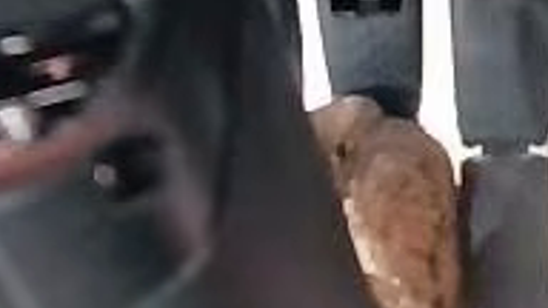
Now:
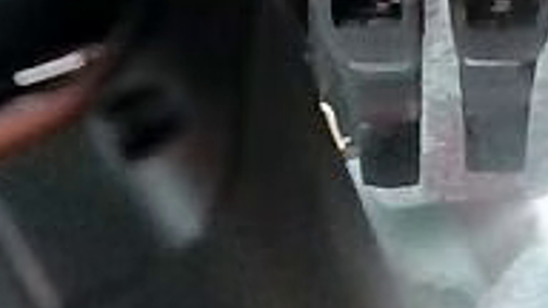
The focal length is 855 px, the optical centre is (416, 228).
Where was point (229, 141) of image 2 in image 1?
on the gripper
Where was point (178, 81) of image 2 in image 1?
on the gripper
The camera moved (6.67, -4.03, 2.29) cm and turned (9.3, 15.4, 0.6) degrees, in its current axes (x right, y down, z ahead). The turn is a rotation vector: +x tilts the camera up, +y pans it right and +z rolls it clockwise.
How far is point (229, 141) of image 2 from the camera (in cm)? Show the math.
Same point in image 1: it moves with the camera, so can't triangulate
Depth ≈ 6.4 cm
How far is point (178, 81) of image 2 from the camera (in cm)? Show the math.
Same point in image 1: it moves with the camera, so can't triangulate
Depth ≈ 6.0 cm
